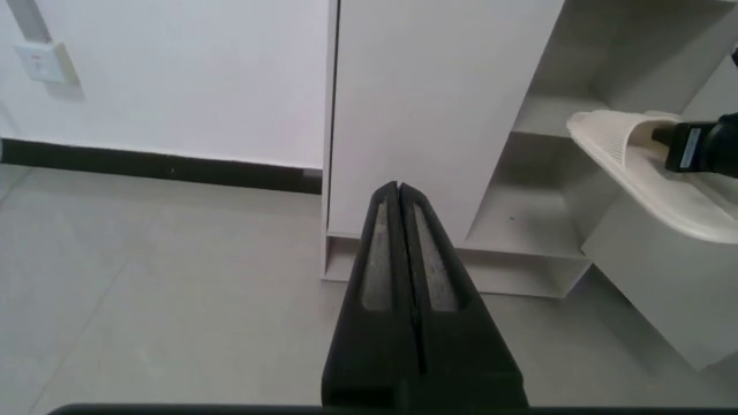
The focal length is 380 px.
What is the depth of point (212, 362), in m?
0.434
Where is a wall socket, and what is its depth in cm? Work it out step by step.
Pixel: (44, 57)
Opposite edges: (45, 44), (45, 81)
Apparent size = 81 − 44 = 37 px
Real size ≈ 4.9 cm
Depth = focal length × real size / apparent size = 380 × 4.9 / 37 = 50.3 cm
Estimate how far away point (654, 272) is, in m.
0.381
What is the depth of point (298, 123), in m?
0.564
